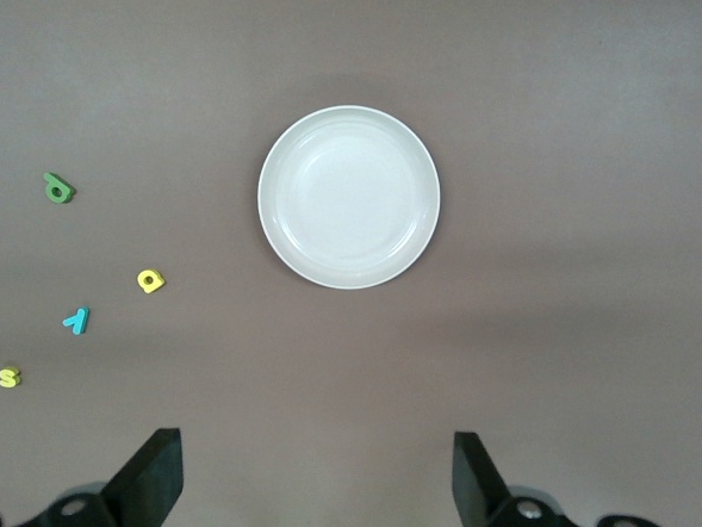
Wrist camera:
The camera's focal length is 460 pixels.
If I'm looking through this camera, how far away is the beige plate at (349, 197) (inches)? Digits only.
20.6
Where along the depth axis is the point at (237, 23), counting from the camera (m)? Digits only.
0.486
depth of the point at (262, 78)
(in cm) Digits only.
49.8
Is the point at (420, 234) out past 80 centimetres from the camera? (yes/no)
no
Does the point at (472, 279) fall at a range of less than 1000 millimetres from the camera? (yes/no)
yes
